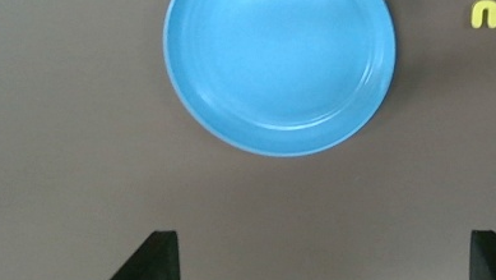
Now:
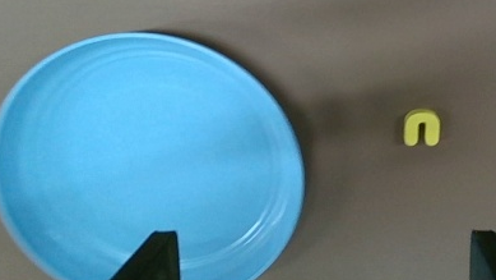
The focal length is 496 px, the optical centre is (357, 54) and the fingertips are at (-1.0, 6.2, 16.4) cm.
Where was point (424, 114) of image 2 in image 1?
[487, 2]
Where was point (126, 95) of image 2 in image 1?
out of view
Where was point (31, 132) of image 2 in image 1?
[189, 16]
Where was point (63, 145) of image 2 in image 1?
[211, 26]
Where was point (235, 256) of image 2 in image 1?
[339, 115]
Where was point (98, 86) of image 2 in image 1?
out of view
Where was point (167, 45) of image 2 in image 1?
out of view
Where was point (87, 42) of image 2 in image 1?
out of view
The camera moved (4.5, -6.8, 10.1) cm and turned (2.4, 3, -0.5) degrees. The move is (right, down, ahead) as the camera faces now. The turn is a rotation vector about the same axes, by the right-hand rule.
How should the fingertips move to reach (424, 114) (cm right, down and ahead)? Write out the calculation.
Same point in image 1: (487, 2)
Lens distortion: small
Corrected for the turn = (487, 2) rotated by (-2.4, -3, 0.5) degrees = (460, 24)
Parallax in y = 24 - 114 = -90 px
Pixels from centre = 24 - 54 = -30 px
Depth = (focal length * move down - pixels from centre * move ahead) / parallax = (496 * (-6.8) - (-30) * 10.1) / (-90) = (-3372.8 - (-303)) / (-90) = -3069.8 / (-90) = 34.1 cm
Right of the camera = (x - centre x) * depth / focal length = (424 - 357) * 34.1 / 496 = 4.6 cm
Down from the camera = (y - centre y) * depth / focal length = (114 - 54) * 34.1 / 496 = 4.1 cm
From the fingertips = (right, down, depth) - fingertips = (4.6, 4.1, 34.1) - (-1.0, 6.2, 16.4) = (5.6, -2.1, 17.7) cm
Between the fingers? no
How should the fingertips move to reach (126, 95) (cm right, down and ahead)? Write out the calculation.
Same point in image 1: out of view, so can't triangulate
Depth by eye ~ 32.2 cm
Right of the camera = (x - centre x) * depth / focal length = (126 - 357) * 32.2 / 496 = -15.0 cm
Down from the camera = (y - centre y) * depth / focal length = (95 - 54) * 32.2 / 496 = 2.7 cm
From the fingertips = (right, down, depth) - fingertips = (-15.0, 2.7, 32.2) - (-1.0, 6.2, 16.4) = (-14.0, -3.5, 15.8) cm
Between the fingers? no
